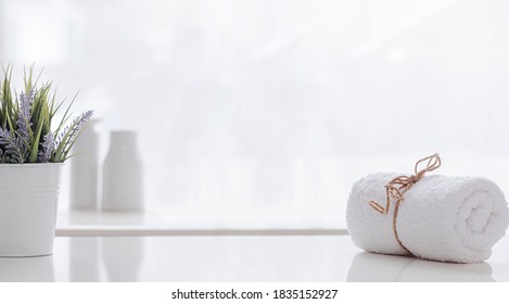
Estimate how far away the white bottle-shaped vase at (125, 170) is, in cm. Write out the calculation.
Edges: (122, 130), (122, 211)
Actual span ≈ 12.5 cm
Apparent span = 211 − 130 = 81 px
Focal length ≈ 1410 px
Depth = focal length × actual span / apparent span = 1410 × 12.5 / 81 = 217.6 cm
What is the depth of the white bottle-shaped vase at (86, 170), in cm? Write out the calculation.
Edges: (87, 121), (85, 209)
Actual span ≈ 13.6 cm
Apparent span = √((87 − 85)² + (209 − 121)²) = 88 px
Depth = focal length × actual span / apparent span = 1410 × 13.6 / 88 = 217.9 cm
